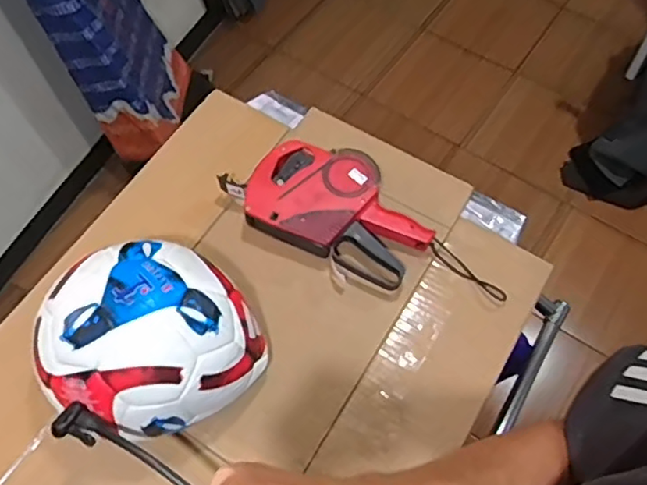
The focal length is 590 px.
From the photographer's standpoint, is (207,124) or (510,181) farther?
(510,181)

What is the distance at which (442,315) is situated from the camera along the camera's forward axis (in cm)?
68.1

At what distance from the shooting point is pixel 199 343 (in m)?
0.555

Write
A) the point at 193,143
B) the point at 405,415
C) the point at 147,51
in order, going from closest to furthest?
the point at 405,415 < the point at 193,143 < the point at 147,51

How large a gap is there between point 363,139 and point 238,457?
0.424 meters

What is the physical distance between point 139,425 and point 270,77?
1925 millimetres

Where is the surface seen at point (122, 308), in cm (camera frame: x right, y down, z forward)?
(-18.1, 5.9, 53.9)

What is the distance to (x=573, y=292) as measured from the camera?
2060 millimetres

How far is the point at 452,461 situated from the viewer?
0.385 metres

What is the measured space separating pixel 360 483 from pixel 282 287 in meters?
0.394

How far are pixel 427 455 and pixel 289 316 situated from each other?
0.216 meters

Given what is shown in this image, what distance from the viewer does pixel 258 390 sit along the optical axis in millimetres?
653

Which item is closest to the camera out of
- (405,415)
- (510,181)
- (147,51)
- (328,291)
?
(405,415)

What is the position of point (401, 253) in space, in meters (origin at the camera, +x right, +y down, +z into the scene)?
(0.096, 0.014, 0.714)

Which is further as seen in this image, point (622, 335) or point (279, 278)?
point (622, 335)

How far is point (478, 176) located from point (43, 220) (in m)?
1.502

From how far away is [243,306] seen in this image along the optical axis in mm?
615

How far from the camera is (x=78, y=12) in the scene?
4.866 ft

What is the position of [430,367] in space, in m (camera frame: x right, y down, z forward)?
(0.121, 0.141, 0.658)

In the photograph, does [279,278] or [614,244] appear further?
[614,244]

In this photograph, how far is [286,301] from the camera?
2.283 ft

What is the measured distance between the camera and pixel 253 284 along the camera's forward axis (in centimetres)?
70.8

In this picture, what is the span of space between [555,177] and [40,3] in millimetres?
1642
